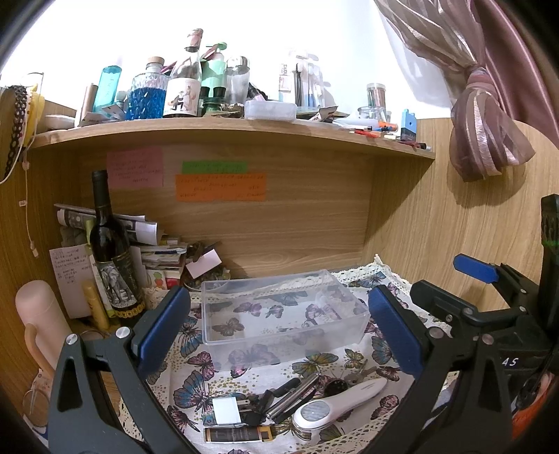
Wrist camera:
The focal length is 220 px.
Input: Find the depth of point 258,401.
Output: About 0.211 metres
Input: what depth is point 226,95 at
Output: About 0.310 metres
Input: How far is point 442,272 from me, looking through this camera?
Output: About 0.357 metres
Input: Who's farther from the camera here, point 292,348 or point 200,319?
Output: Point 200,319
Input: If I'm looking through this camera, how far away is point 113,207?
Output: About 0.385 metres
